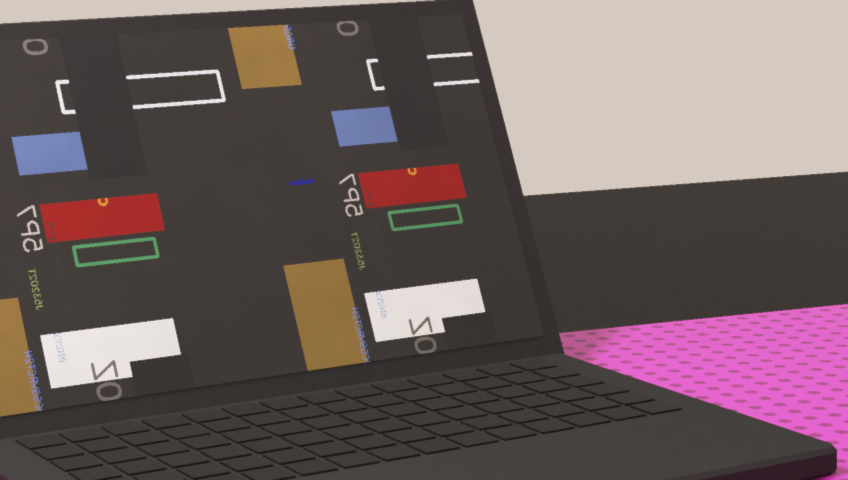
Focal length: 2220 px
depth reading for the laptop at (x=301, y=267) - 102.0 cm.
range to the spot at (x=271, y=253) - 101.4 cm.
the laptop at (x=301, y=267)–the spot at (x=685, y=348) distance - 22.5 cm.
closest to lens, the spot at (x=616, y=246) or the spot at (x=493, y=316) - The spot at (x=493, y=316).
sensor-to-spot at (x=594, y=387) distance - 100.2 cm.
